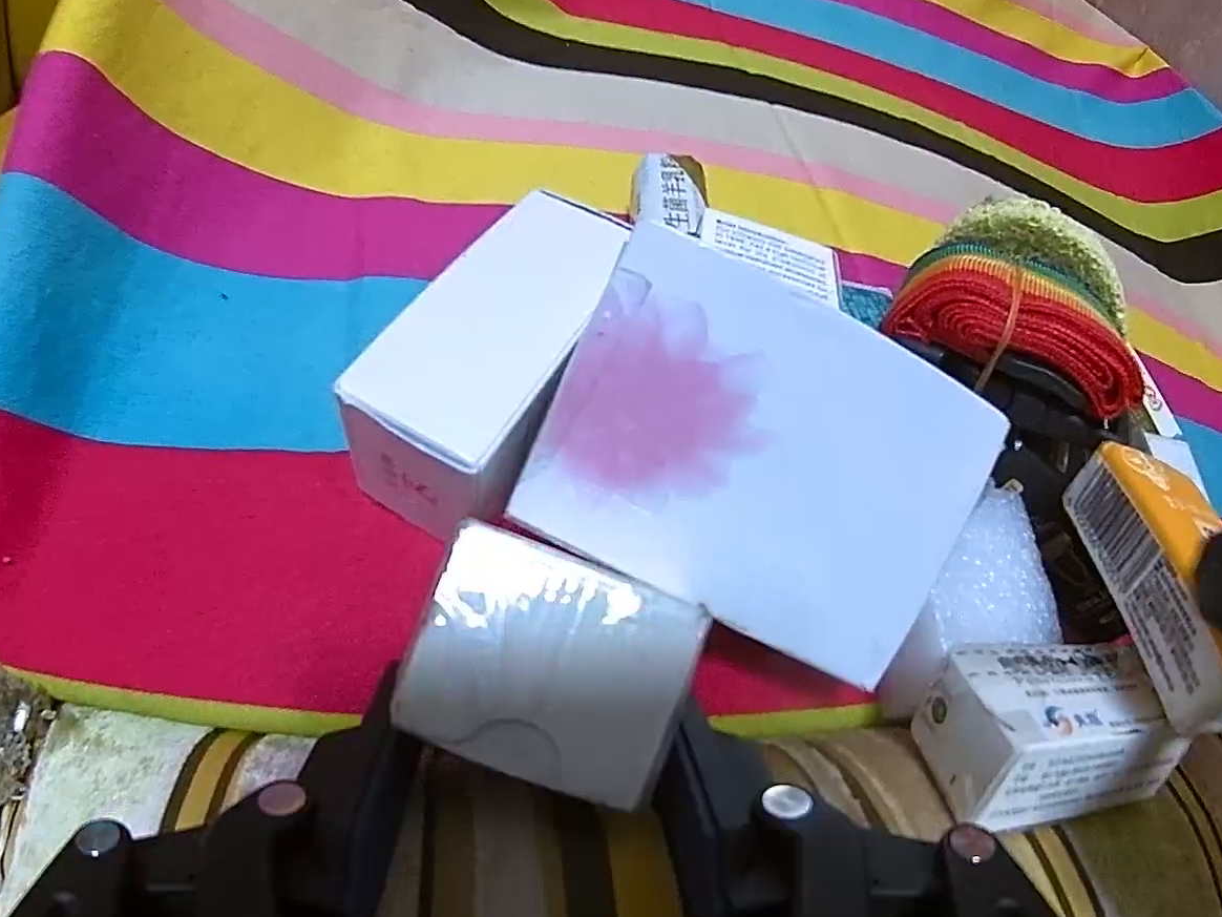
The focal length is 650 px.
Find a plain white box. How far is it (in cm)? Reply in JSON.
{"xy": [465, 371], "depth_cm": 12.7}
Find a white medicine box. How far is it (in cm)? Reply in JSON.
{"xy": [1043, 728], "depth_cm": 8.6}
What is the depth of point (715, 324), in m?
0.114
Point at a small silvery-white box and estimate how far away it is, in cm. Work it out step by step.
Location: (549, 675)
Edges: (425, 620), (675, 720)
Span in the image = sqrt((675 - 425)^2 + (720 - 620)^2) = 269 px
Physical span: about 3.9 cm
Distance = focal length * physical span / span in the image = 650 * 3.9 / 269 = 9.4 cm
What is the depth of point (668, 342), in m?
0.117
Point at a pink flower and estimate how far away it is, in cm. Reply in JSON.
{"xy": [661, 409], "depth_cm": 11.9}
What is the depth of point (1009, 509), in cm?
14.1
